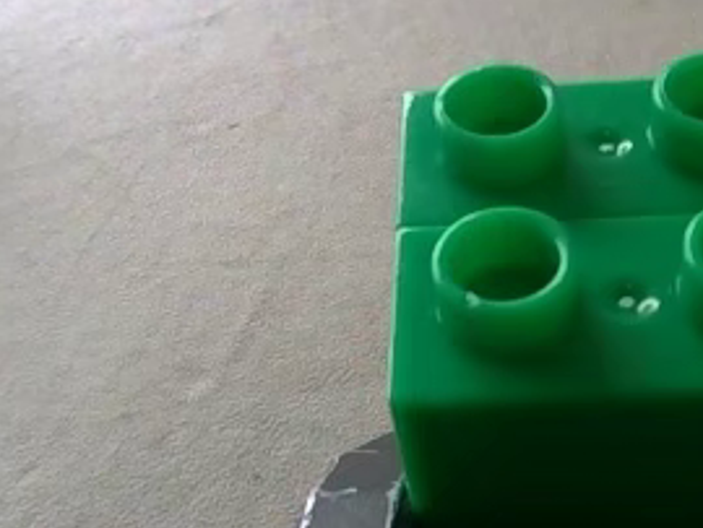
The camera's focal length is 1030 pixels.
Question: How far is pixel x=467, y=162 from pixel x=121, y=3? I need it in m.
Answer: 0.121 m

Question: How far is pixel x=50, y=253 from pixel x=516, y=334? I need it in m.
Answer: 0.091 m

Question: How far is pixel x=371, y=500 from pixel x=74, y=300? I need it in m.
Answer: 0.070 m

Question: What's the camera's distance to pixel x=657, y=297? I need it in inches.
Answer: 2.7 in

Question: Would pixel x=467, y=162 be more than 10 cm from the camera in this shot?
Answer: no

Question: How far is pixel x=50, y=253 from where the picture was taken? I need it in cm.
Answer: 14.2 cm

